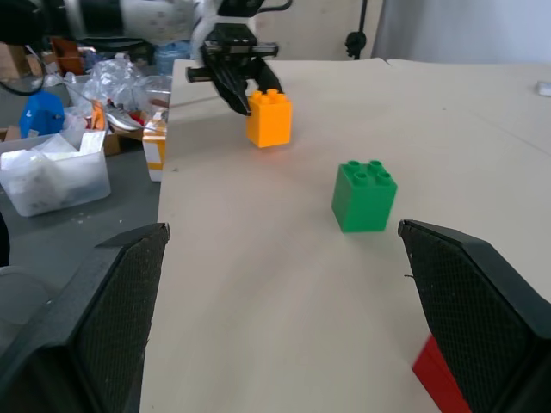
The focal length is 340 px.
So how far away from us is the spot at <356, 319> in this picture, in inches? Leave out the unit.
7.1
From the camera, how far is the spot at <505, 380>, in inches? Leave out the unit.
2.4
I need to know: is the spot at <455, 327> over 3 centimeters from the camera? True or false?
true
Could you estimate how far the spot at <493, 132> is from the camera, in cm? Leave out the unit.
39.6
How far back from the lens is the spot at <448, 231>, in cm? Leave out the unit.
8.7
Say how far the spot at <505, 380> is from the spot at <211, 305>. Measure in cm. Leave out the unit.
14.8
